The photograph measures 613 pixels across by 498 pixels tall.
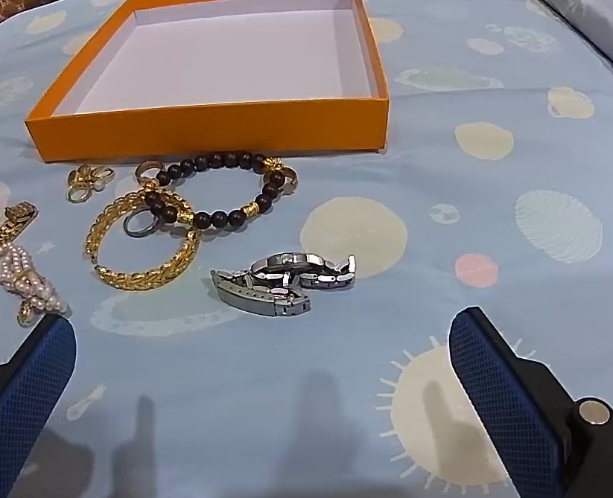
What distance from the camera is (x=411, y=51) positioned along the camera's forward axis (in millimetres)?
315

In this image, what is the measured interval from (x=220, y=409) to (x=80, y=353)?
0.066 m

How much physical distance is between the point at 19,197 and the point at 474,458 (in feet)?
0.886

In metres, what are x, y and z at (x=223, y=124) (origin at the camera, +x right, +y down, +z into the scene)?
(-0.044, -0.065, 0.235)

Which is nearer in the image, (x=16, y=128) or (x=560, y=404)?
(x=560, y=404)

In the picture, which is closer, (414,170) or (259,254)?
(259,254)

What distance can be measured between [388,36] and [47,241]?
285 millimetres

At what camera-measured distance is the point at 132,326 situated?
18.5 centimetres

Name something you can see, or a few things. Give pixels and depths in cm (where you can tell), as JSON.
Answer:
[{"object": "empty orange box", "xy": [211, 132], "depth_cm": 23.9}, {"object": "silver watch", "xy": [280, 276], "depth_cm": 18.8}, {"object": "gold chain bracelet", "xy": [145, 278]}, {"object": "dark bead bracelet", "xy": [234, 214]}, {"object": "pearl bracelet", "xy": [24, 276]}]

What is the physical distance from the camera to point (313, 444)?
0.153 m

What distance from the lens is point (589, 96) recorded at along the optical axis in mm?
273

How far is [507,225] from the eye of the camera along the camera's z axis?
0.208m

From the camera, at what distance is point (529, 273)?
19.1 centimetres

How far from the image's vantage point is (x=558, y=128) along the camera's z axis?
0.252 meters

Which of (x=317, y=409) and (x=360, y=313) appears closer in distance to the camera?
(x=317, y=409)

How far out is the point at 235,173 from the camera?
241 mm

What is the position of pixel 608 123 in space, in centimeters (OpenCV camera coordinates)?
(20.5, -7.6, 25.4)

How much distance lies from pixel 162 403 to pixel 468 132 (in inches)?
8.43
